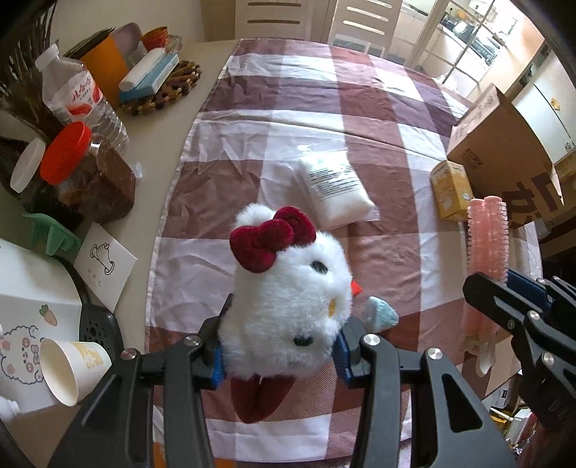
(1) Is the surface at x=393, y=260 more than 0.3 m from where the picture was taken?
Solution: No.
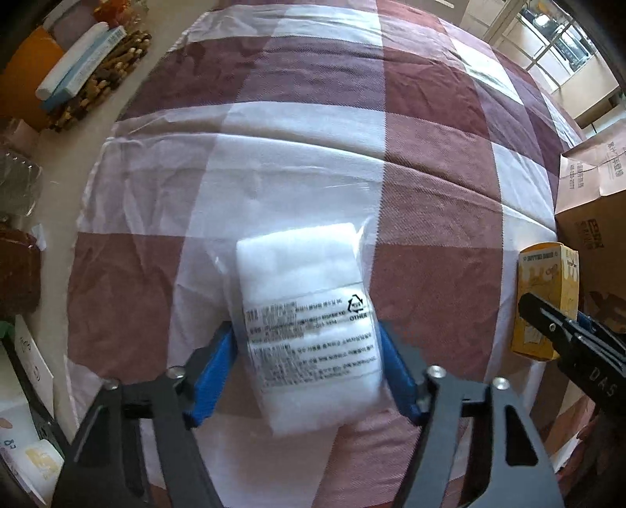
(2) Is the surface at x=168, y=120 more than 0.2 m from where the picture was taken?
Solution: No.
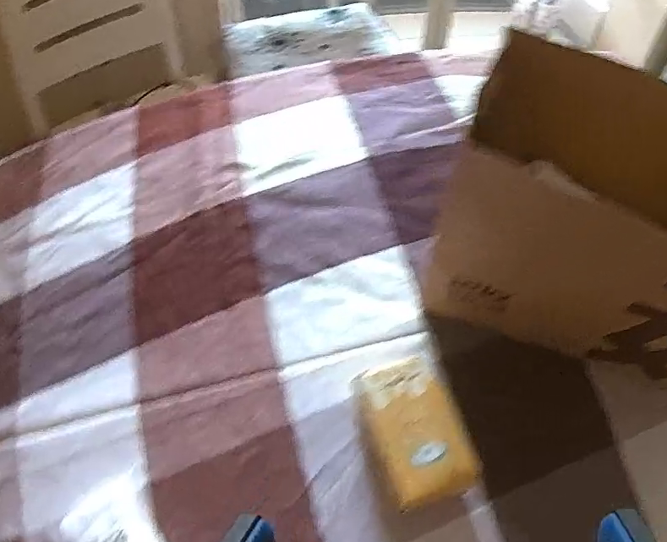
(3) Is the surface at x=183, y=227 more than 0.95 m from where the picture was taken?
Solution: No.
